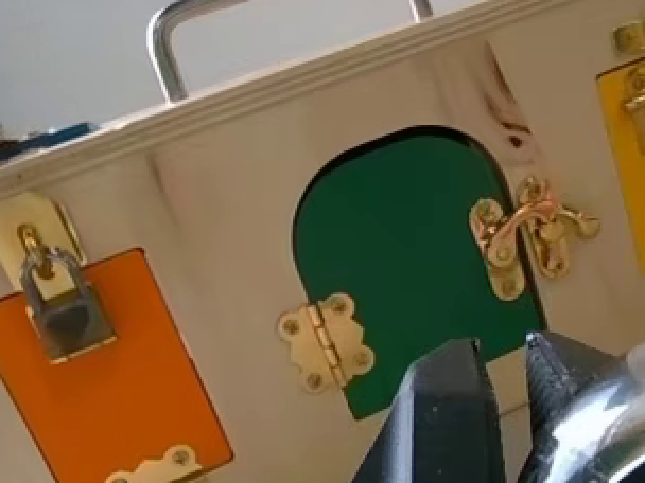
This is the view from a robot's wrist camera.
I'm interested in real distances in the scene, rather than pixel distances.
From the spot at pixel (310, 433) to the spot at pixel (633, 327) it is 12.0 centimeters.
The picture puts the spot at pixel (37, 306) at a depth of 23.3 centimeters.
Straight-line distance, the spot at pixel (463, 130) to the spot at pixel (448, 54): 2.3 centimeters.
